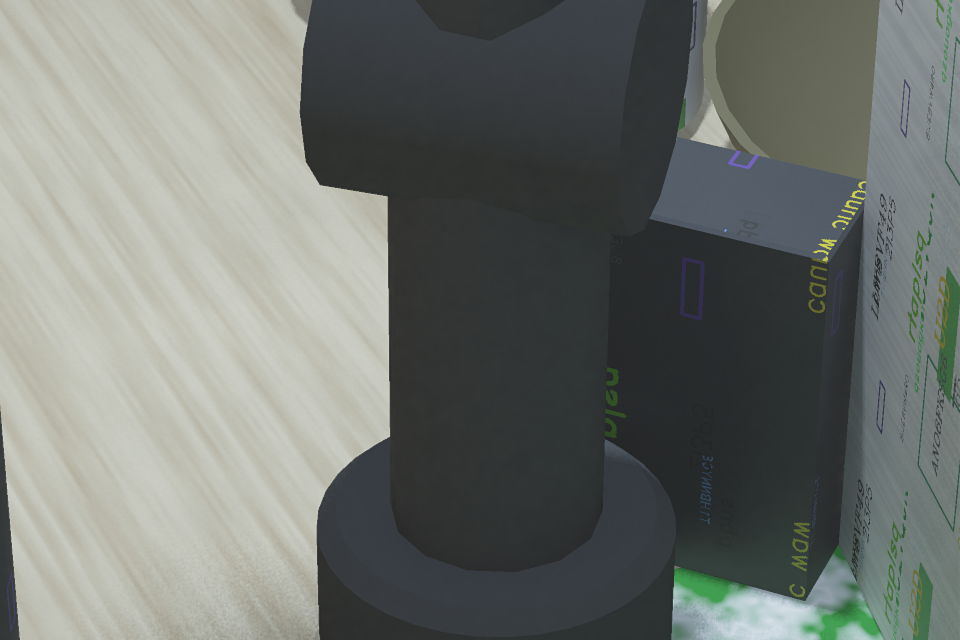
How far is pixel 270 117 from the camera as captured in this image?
944mm

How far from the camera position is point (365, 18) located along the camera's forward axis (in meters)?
0.669

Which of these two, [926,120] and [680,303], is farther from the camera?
[680,303]

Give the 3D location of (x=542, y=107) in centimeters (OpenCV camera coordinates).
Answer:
(1.1, -3.8, 66.2)

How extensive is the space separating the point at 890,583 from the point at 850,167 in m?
0.176

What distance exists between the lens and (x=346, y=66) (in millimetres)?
670

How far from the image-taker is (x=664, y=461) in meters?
0.775

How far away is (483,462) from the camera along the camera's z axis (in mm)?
717

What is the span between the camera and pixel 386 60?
26.27 inches

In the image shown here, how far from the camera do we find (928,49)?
693mm

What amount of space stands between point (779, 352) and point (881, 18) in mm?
73

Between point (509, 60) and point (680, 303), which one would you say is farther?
point (680, 303)

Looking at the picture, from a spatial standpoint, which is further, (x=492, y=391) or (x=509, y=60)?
(x=492, y=391)

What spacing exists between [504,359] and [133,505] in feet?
0.452

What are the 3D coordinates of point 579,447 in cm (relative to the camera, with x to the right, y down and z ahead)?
(1.9, 2.5, 72.4)

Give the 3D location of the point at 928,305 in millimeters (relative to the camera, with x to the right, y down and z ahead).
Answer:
(86, -3, 712)

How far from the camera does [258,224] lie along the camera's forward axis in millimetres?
903

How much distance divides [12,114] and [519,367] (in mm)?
278

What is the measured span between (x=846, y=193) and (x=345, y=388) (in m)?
0.148

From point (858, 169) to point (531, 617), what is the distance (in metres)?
0.227

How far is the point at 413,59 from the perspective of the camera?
2.186 ft
